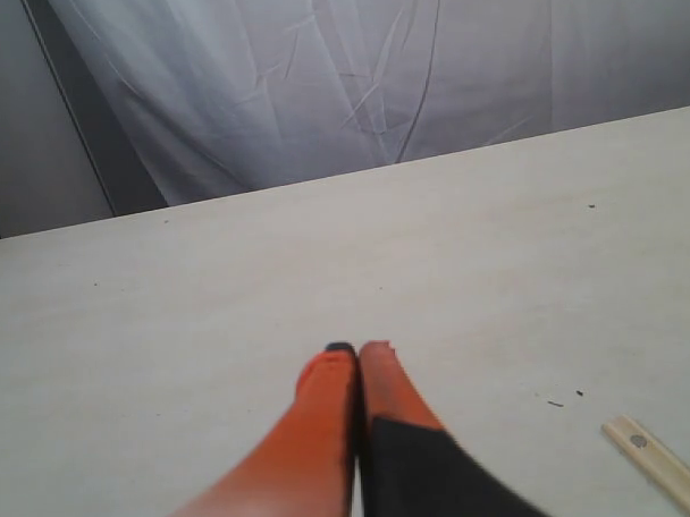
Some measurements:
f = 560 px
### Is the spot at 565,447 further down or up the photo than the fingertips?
down

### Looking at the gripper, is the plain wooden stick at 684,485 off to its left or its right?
right

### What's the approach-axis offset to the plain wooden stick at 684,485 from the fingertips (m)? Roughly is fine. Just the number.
0.12

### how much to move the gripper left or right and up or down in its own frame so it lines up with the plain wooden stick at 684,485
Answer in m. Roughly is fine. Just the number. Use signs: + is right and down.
[0.16, 0.14]

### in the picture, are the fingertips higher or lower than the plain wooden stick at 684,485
higher

